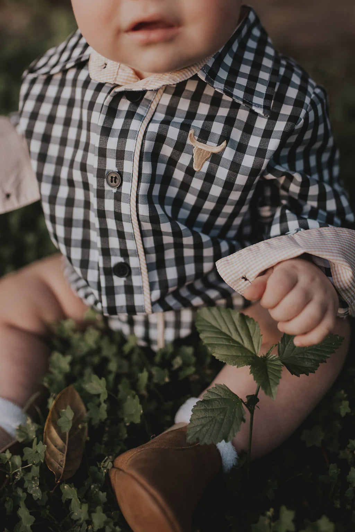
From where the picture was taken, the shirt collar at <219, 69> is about 60.7 cm away.
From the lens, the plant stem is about 57.7 cm away.
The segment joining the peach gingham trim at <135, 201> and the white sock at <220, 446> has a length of 21.3 cm.
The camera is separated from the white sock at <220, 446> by 59.7 cm.
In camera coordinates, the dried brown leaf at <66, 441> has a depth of 61.6 cm.
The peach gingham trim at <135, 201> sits 61.3 cm from the camera.
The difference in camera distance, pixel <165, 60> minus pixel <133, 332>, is -15.3 cm.
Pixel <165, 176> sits 62.7 cm from the camera.
